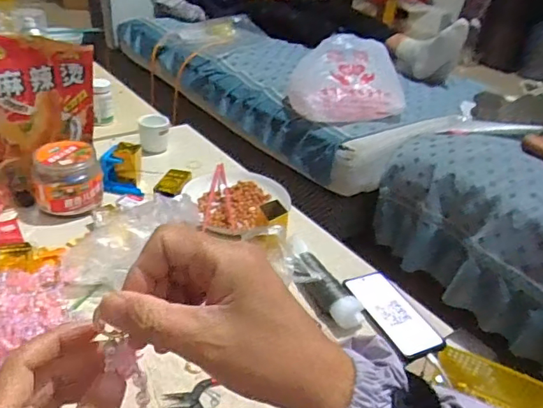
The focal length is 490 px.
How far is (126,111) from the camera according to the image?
3.833ft

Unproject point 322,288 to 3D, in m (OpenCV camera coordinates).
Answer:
(0.072, 0.120, 0.699)

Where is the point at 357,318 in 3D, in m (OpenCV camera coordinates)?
(0.119, 0.158, 0.678)

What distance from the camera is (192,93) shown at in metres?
1.823

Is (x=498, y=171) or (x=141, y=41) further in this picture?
(x=141, y=41)

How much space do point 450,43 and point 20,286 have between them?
4.616 ft

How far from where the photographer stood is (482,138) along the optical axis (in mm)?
1280

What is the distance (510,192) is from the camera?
3.789 feet

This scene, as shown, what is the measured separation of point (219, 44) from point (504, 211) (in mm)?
1208

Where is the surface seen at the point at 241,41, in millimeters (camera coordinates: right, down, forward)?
(-114, -625, 1896)

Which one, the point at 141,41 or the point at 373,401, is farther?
the point at 141,41

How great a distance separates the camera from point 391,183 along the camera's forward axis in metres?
1.362

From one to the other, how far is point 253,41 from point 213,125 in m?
0.383

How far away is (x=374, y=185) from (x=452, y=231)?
0.846 ft

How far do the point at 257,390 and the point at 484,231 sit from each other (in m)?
1.066

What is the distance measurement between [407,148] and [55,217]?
0.931 m

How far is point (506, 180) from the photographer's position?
3.891 ft

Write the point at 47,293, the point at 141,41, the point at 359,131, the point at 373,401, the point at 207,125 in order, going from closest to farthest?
the point at 373,401 → the point at 47,293 → the point at 359,131 → the point at 207,125 → the point at 141,41

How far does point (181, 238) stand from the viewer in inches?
10.46

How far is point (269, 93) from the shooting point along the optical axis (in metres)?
1.586

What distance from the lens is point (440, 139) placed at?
1.350 metres

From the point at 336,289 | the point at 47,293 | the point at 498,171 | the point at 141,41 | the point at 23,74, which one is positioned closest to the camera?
the point at 47,293
